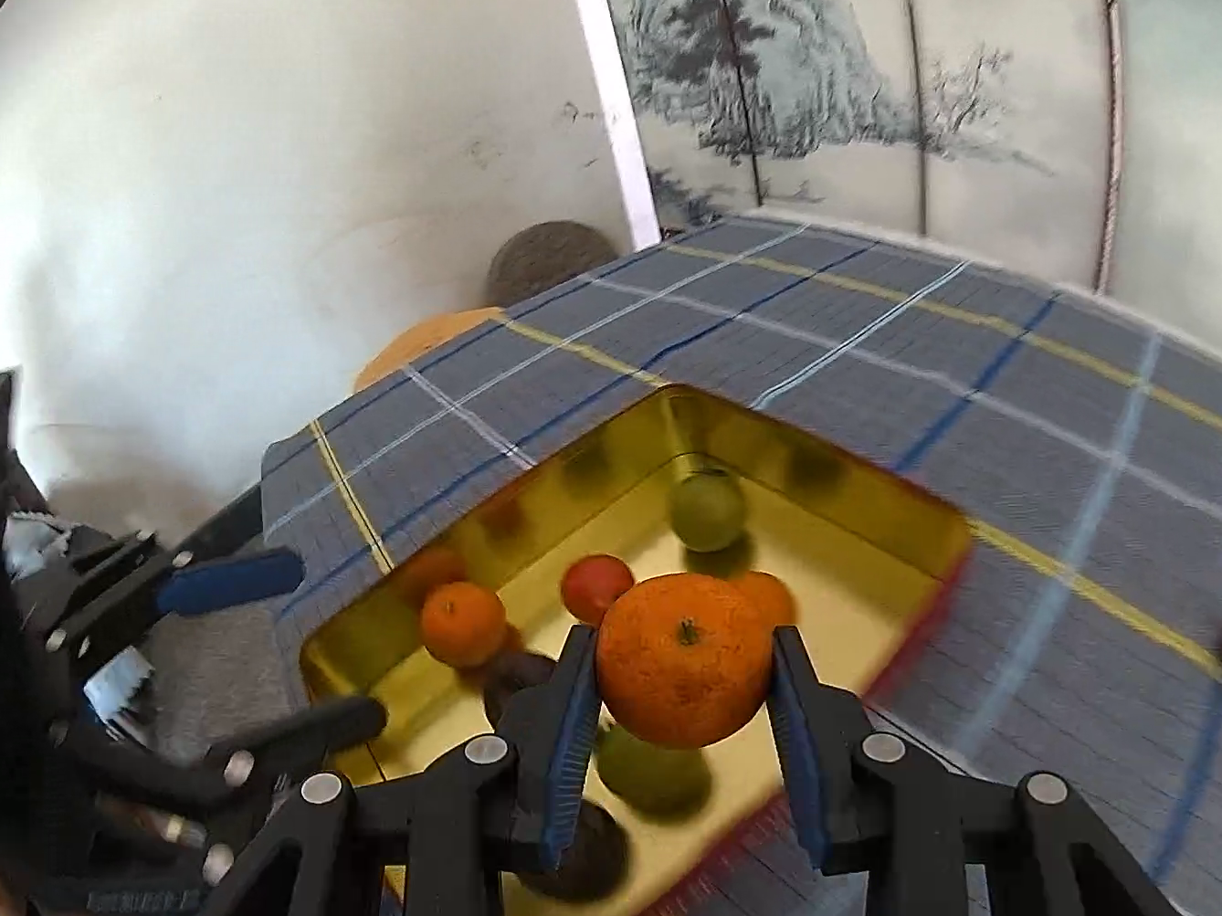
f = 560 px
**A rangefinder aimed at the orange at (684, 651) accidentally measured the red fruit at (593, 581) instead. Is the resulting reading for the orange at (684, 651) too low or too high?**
Too high.

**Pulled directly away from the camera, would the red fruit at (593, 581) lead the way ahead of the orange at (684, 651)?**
Yes.

